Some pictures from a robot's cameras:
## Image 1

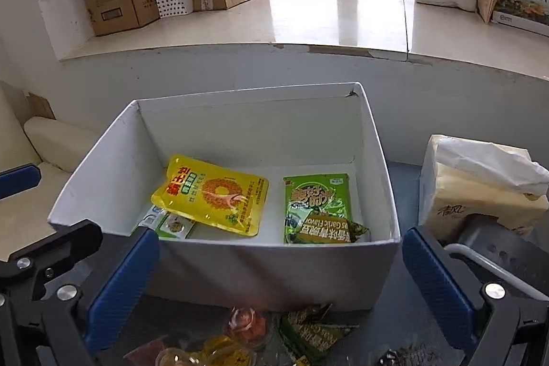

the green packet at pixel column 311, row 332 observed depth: 7.6 inches
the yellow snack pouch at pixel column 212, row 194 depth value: 12.9 inches
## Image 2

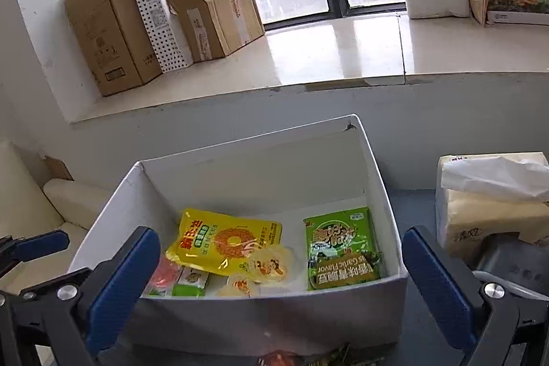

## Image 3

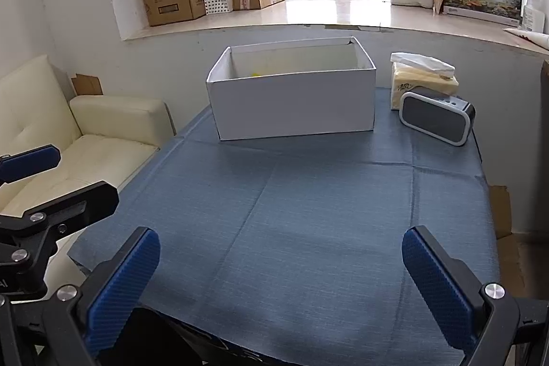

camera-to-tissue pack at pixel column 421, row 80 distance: 19.8 inches
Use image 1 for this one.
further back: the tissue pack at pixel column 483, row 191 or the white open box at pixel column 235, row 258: The tissue pack
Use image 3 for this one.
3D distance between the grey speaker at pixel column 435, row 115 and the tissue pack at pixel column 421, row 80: 3.4 inches
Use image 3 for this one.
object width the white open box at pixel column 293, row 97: 11.0 inches
